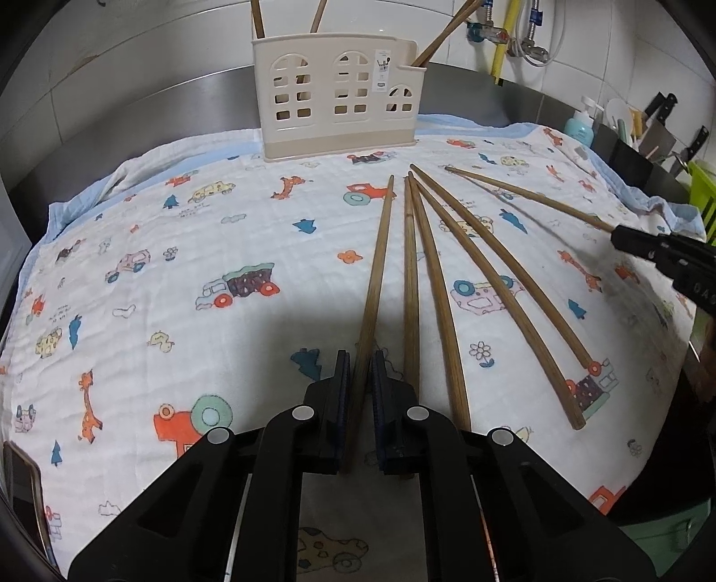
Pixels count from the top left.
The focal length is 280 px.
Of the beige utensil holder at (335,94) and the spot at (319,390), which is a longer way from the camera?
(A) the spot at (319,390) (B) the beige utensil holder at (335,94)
B

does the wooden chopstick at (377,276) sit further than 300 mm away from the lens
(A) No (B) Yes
A

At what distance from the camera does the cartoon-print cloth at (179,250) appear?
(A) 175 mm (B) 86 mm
A

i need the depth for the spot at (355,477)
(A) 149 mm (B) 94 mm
B

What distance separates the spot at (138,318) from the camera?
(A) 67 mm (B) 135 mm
B

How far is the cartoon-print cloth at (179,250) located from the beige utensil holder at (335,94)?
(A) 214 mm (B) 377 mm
A

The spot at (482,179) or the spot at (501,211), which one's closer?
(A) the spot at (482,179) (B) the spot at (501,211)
B

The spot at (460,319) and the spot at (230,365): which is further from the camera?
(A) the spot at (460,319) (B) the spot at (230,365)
A

